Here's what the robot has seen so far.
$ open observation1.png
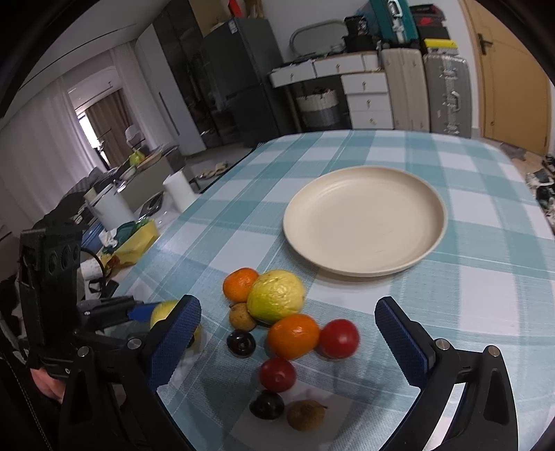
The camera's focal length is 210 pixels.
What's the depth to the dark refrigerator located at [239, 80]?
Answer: 1.784 m.
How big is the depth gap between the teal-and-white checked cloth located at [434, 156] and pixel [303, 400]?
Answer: 0.221 m.
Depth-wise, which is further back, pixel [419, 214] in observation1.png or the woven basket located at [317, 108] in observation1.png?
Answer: The woven basket located at [317, 108] in observation1.png.
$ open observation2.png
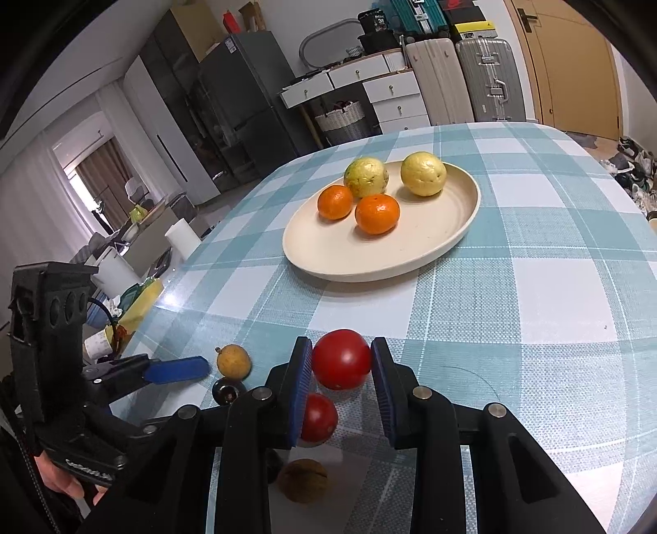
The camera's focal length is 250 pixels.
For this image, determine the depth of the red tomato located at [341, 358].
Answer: 0.109 m.
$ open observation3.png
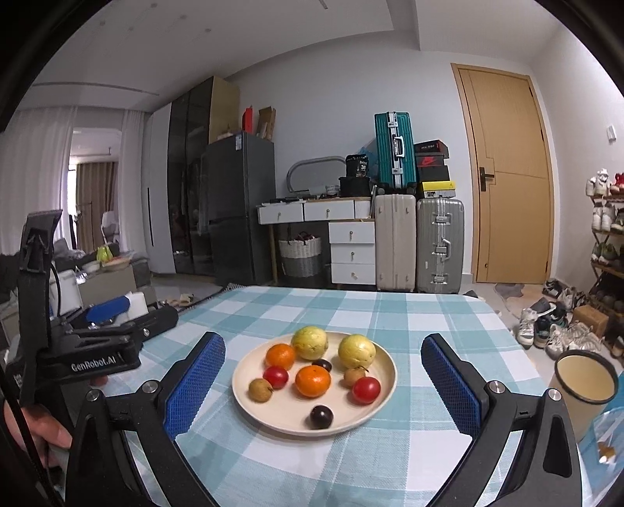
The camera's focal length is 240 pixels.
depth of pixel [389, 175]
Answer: 1.878 m.
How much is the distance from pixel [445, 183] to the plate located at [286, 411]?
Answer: 2.057 m.
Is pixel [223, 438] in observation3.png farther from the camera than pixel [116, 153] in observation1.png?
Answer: No.
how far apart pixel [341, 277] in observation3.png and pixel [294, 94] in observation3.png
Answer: 2.244 m.
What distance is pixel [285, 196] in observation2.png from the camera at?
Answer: 0.464 m.
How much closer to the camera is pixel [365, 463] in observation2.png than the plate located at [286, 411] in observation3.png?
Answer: 0.131 m.
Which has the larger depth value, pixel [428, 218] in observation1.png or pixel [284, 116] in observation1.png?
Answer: Pixel [284, 116] in observation1.png.
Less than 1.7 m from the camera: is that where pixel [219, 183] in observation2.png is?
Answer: No.
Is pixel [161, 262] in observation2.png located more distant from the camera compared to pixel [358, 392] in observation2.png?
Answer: Yes.
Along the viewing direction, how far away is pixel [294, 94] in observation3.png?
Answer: 2.296 m.
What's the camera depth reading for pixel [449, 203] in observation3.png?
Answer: 1.677 m.
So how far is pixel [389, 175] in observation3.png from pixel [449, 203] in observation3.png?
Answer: 0.557 m.
